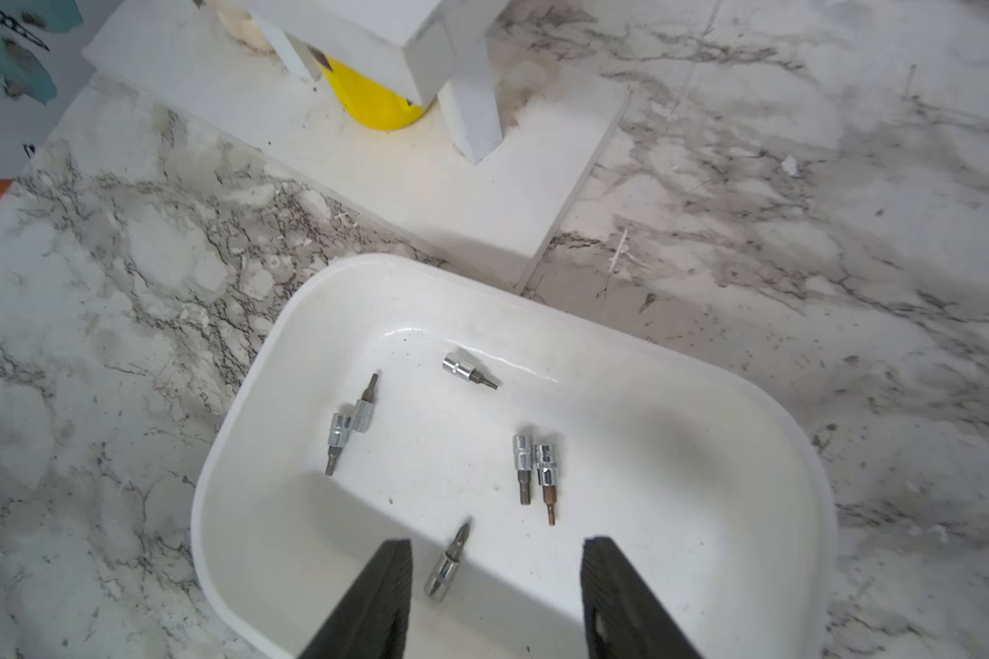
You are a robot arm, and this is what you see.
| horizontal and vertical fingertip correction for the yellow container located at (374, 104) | Left: 2.8 inches, up: 4.1 inches. |
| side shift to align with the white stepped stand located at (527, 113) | Right: 1.0 inches. |
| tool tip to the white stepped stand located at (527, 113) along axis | 9.0 inches. |
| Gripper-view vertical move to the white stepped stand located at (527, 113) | Up. |
